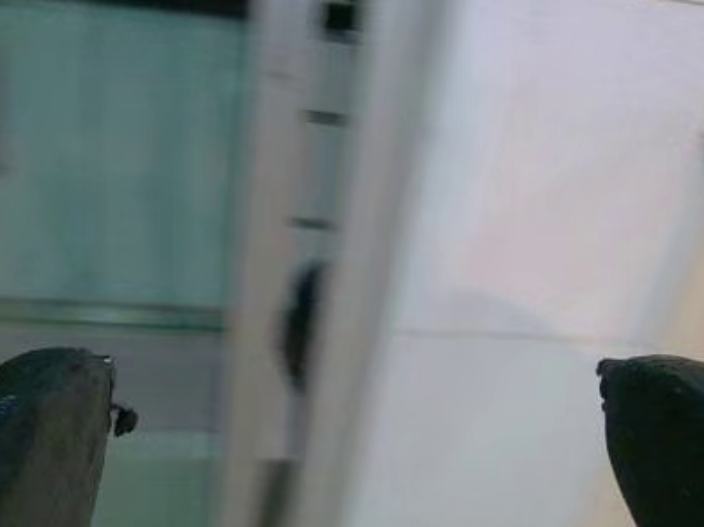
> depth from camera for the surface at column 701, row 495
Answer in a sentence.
It's 0.079 metres away.
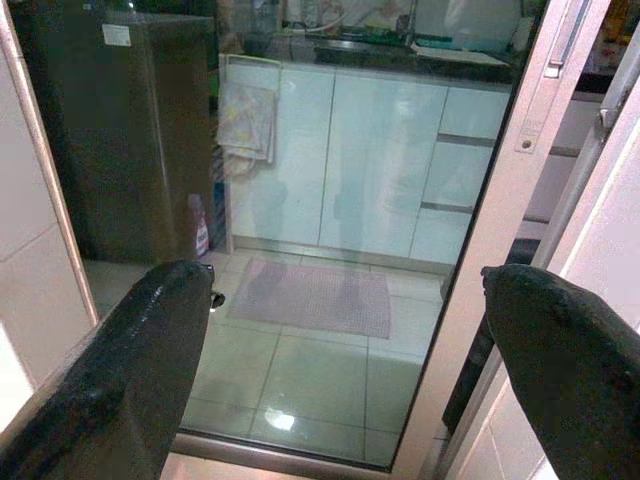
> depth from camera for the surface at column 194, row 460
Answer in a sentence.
It's 0.824 metres away.
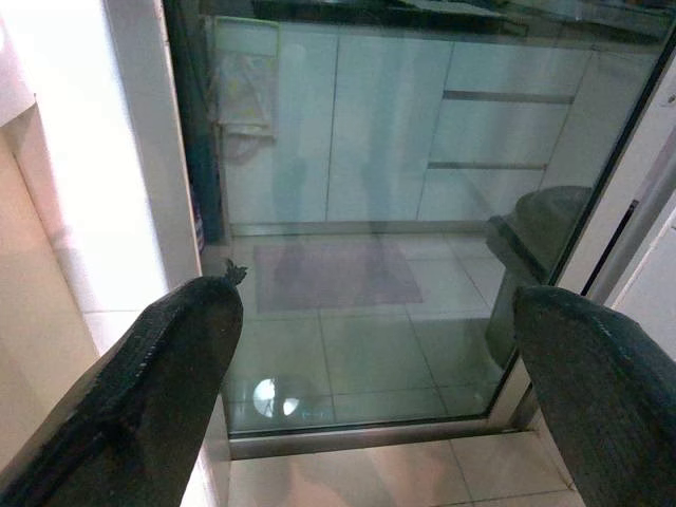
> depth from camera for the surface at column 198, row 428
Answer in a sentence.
It's 0.078 metres away.
